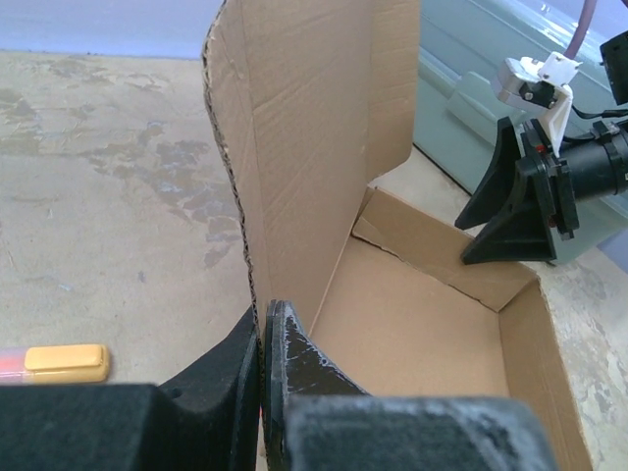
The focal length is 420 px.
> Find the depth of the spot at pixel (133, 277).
Approximately 31.6 centimetres.
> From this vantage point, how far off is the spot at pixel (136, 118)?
About 44.6 centimetres.
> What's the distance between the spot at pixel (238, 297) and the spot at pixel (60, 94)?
~29.7 centimetres
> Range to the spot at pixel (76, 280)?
The spot at pixel (76, 280) sits about 29.6 centimetres away.
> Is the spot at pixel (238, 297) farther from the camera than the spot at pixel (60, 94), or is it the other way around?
The spot at pixel (60, 94), I'd say.
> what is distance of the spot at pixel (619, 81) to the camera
33.7 centimetres, roughly.
